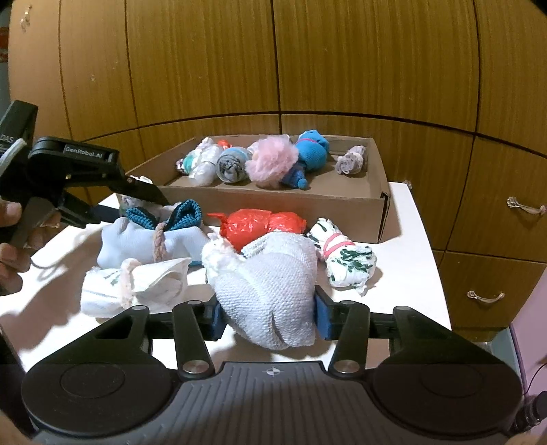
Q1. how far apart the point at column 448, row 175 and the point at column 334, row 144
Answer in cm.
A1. about 20.0cm

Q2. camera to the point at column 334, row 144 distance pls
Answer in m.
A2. about 0.390m

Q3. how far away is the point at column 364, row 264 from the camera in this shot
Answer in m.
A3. about 0.173m

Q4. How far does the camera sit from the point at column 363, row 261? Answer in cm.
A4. about 17.3cm

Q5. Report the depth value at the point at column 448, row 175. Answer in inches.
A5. about 14.1in

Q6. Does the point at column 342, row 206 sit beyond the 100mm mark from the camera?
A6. yes

